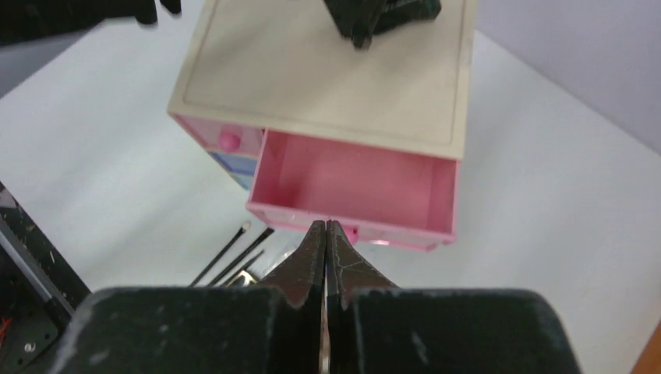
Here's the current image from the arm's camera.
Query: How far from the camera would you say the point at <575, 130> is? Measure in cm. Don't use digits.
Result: Fifty centimetres.
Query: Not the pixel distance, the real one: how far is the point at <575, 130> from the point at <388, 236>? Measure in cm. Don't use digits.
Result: Forty-two centimetres.
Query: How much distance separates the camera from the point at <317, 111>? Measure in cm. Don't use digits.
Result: Twenty-five centimetres.
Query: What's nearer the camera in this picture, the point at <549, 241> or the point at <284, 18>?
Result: The point at <284, 18>.
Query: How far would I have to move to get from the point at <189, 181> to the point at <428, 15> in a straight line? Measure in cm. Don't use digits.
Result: Thirty-nine centimetres.
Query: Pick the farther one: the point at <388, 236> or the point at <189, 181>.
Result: The point at <189, 181>.
